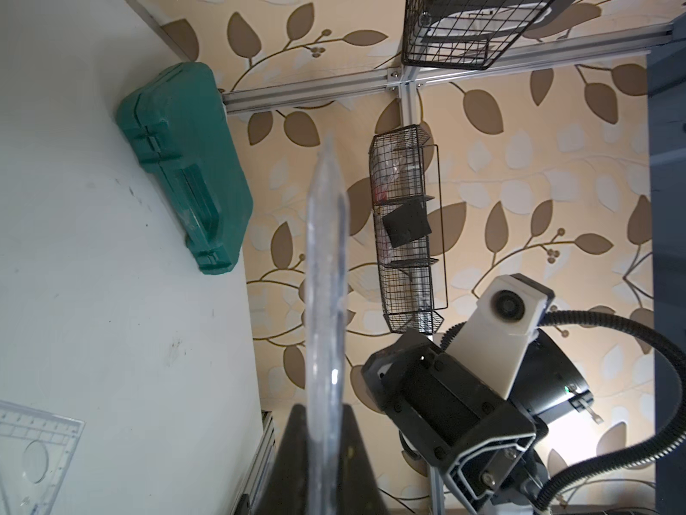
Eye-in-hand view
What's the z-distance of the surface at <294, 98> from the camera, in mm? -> 655 mm
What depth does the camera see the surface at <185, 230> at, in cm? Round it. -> 38 cm
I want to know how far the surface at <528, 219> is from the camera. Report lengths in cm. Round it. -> 70 cm
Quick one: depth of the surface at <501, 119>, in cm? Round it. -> 68 cm
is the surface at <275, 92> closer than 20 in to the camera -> no
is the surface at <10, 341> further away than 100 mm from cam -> yes
